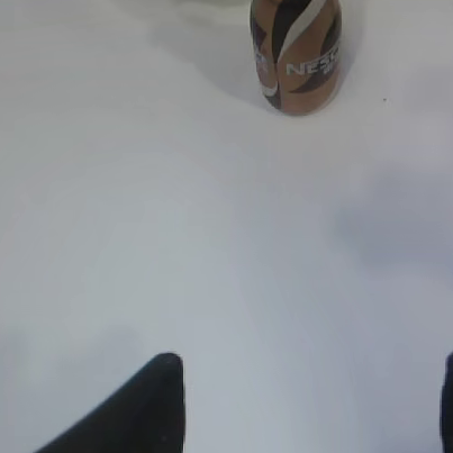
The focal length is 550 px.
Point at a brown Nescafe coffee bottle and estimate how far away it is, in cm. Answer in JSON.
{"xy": [296, 27], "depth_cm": 30.9}
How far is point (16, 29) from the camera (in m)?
0.43
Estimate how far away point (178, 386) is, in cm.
11.2
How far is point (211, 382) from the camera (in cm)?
36.0
